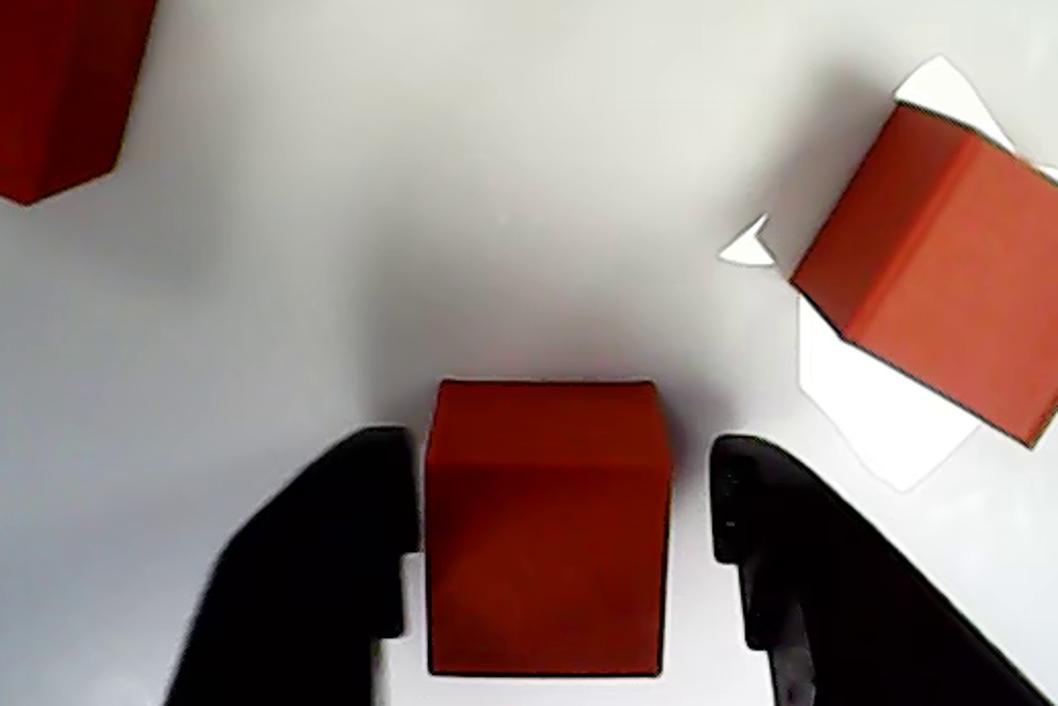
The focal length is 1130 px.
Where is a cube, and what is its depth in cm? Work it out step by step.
Location: (547, 522)
Edge pixels: (424, 527), (668, 527)
Span in the image = 668 - 424 = 244 px
Actual span ≈ 2.0 cm
Depth = focal length * actual span / span in the image = 1130 * 2.0 / 244 = 9.3 cm
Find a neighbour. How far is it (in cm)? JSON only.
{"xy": [964, 273], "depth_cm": 8.9}
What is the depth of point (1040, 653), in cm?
11.8
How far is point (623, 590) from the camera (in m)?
0.093
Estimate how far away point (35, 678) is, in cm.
11.0
